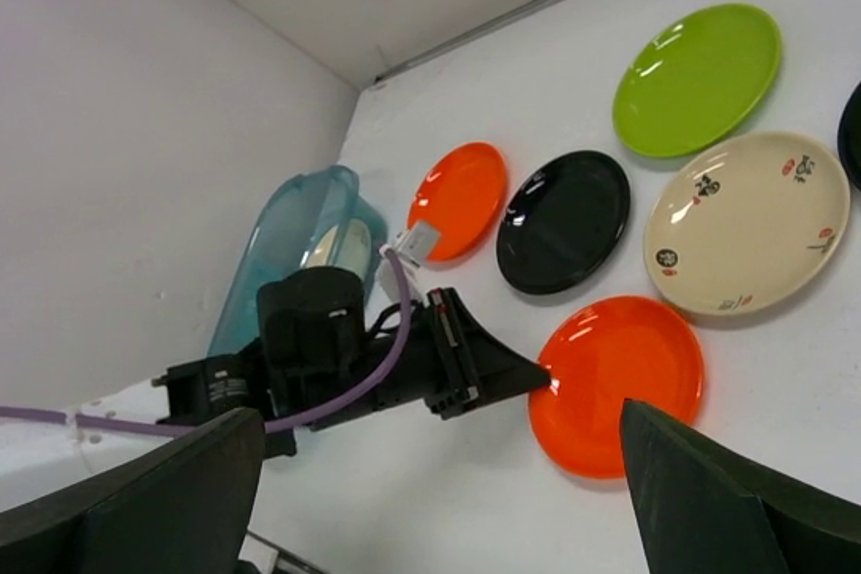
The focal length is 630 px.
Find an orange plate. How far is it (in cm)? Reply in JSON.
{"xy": [626, 347], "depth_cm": 50.3}
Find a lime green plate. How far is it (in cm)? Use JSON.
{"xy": [703, 75], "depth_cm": 54.1}
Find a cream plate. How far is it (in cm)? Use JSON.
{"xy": [749, 220], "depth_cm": 47.1}
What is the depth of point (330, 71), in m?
1.044
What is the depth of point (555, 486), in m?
0.511
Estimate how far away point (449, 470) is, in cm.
59.9
